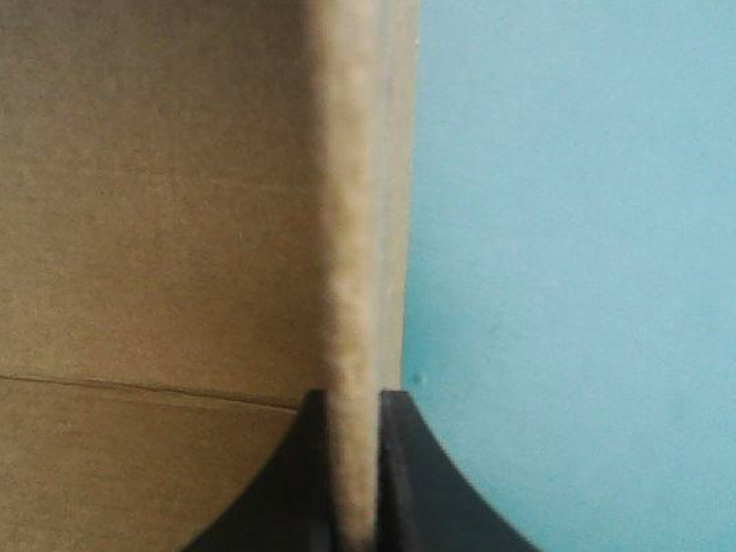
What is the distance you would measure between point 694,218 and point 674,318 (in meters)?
0.042

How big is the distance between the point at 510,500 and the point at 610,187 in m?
0.135

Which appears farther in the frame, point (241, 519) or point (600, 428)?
point (600, 428)

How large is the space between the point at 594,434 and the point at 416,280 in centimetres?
9.6

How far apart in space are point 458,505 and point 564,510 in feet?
0.718

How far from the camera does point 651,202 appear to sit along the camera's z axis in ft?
0.915

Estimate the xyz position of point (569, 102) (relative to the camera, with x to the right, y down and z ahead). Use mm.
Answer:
(84, -72, 278)

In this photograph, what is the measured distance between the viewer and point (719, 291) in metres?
0.279

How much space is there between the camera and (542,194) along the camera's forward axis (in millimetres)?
278

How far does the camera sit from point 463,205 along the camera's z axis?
10.93 inches

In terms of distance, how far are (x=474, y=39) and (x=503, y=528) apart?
0.238 meters

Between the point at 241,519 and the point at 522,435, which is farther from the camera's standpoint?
the point at 522,435

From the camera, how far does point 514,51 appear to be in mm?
278

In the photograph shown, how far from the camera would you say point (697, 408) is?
280 millimetres

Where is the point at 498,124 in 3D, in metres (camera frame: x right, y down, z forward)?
(0.054, -0.063, 0.278)

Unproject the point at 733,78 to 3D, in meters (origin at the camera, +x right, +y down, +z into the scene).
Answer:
(0.151, -0.081, 0.279)

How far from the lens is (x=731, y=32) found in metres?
0.279

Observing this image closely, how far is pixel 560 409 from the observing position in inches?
10.98

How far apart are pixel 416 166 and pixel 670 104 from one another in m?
0.108

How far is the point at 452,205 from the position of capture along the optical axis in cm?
27.8
